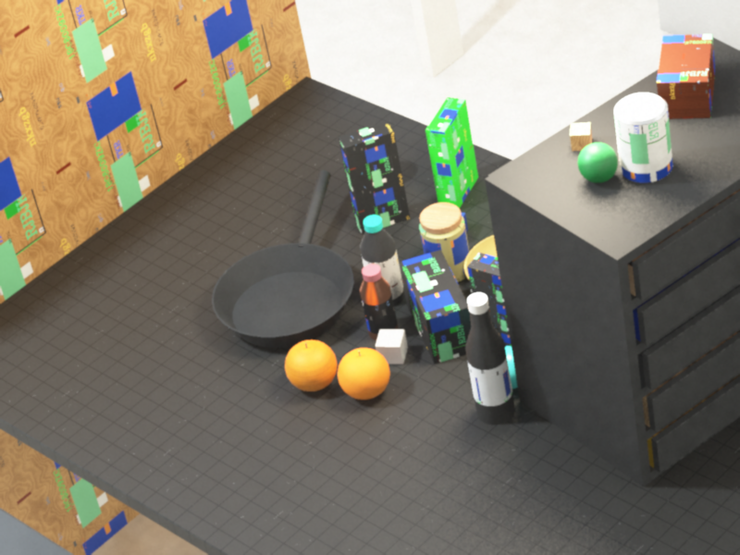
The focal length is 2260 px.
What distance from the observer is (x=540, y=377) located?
11.255ft

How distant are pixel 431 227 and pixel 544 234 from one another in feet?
1.72

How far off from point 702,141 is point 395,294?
696 millimetres

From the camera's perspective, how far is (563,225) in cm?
314.3

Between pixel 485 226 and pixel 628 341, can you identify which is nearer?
pixel 628 341

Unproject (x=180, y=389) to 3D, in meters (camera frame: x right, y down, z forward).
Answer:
(-0.307, 0.183, 3.673)

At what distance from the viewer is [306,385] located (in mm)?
3582

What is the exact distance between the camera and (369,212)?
12.750ft

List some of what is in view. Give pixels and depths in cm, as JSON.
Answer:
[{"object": "ball", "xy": [598, 163], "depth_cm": 316.6}, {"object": "box", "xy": [375, 175], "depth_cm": 384.4}]

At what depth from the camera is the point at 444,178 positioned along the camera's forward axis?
388.2 cm

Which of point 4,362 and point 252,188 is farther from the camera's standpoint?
point 252,188

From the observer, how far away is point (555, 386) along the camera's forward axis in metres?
3.40

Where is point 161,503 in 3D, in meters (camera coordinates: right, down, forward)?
(-0.321, 0.348, 3.477)

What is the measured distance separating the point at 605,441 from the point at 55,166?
113.1 cm

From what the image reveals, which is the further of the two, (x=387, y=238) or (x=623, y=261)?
(x=387, y=238)

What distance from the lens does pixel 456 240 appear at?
12.180 ft

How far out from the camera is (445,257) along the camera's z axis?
372.7 cm

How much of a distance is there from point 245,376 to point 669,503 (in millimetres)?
755
